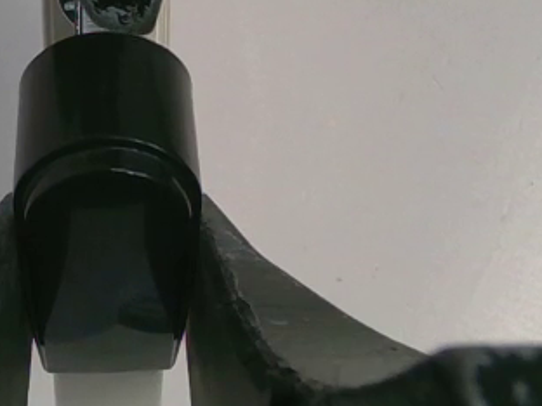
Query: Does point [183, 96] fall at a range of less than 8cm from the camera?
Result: Nope
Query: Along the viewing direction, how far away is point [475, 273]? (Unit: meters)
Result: Approx. 0.305m
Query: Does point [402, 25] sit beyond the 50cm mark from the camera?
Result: Nope
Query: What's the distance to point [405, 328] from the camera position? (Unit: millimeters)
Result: Approx. 306mm
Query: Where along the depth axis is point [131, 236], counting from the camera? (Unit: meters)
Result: Approx. 0.104m
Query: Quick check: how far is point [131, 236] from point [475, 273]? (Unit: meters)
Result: Approx. 0.223m
